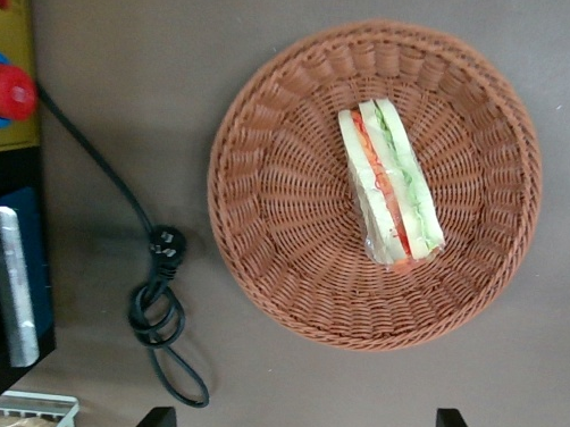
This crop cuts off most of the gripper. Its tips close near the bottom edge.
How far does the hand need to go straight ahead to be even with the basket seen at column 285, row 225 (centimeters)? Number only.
29.3
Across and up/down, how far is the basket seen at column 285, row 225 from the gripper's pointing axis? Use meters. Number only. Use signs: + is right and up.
-0.043, 0.054
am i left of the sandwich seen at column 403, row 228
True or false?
True
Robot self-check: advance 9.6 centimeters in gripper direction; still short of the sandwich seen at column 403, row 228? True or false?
True
